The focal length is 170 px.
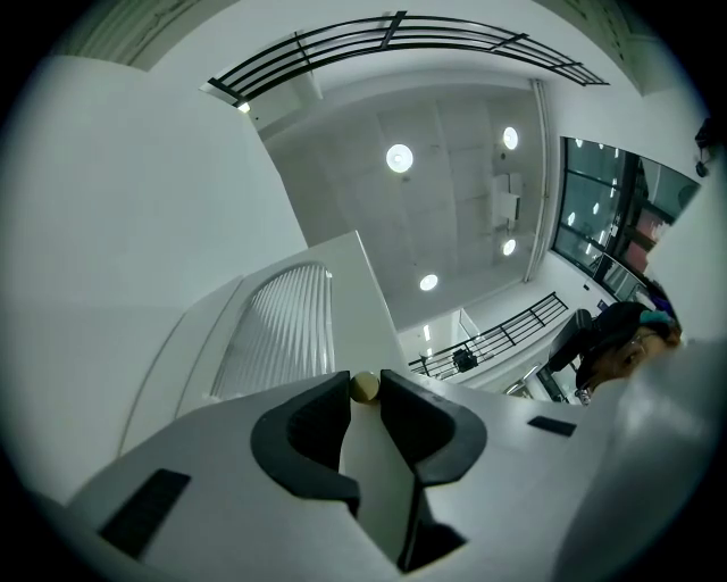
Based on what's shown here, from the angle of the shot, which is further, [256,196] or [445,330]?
[445,330]

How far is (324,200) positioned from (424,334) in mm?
5576

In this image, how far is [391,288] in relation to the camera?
19.319 ft

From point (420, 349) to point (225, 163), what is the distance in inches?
282.80

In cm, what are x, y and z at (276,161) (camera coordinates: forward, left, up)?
(337.1, 211.8, 313.0)

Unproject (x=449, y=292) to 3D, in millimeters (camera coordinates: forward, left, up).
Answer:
(6033, -3222, -117)

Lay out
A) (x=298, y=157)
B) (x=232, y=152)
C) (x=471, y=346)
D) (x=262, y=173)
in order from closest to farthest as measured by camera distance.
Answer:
(x=232, y=152)
(x=262, y=173)
(x=298, y=157)
(x=471, y=346)

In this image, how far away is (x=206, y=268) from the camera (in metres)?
0.506

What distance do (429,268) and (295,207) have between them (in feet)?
14.966

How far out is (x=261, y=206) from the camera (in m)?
1.090

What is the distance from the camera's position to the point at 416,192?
4238 millimetres

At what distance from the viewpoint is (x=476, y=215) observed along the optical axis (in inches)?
185.91

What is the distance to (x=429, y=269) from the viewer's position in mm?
5625

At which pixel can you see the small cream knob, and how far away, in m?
(364, 388), 0.108 m

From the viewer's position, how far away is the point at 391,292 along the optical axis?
5.991 m

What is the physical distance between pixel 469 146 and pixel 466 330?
593.0cm

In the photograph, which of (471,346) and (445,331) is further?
(445,331)

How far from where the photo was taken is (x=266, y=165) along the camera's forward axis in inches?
55.11
